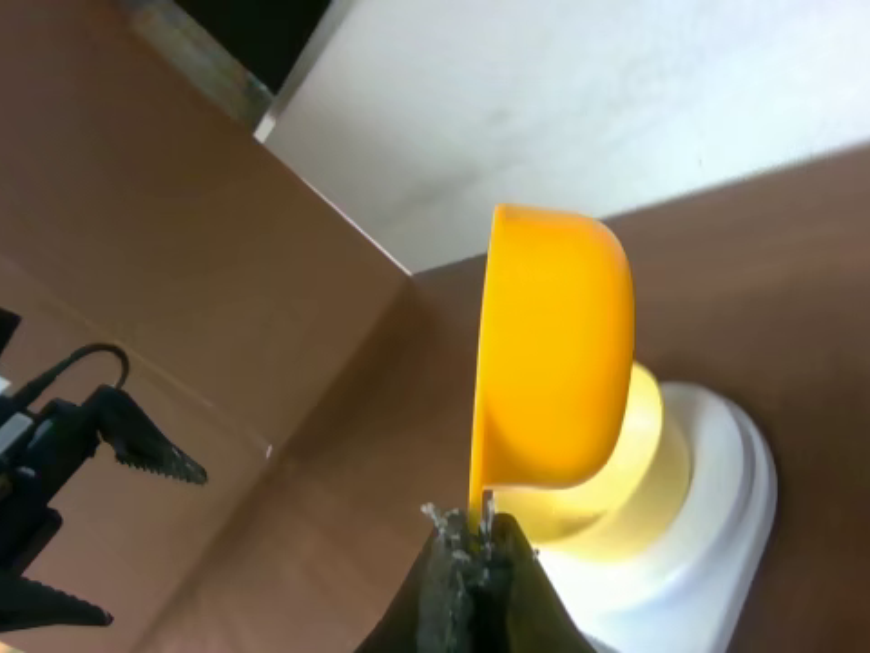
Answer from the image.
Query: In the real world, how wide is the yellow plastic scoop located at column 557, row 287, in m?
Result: 0.028 metres
